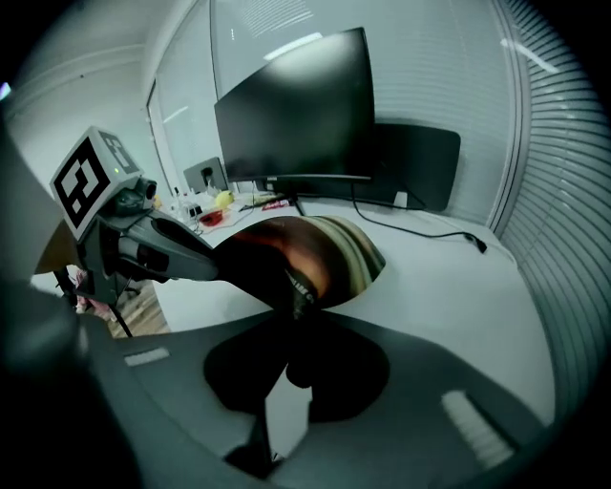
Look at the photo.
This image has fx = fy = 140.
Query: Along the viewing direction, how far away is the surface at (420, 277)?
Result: That's 202 millimetres.
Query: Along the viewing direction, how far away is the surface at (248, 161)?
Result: That's 460 millimetres.
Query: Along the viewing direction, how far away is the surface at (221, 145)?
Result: That's 495 millimetres.
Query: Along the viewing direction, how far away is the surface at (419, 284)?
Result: That's 193 millimetres.
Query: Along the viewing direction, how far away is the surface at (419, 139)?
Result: That's 272 millimetres.
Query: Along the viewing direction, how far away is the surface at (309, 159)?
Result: That's 340 millimetres.
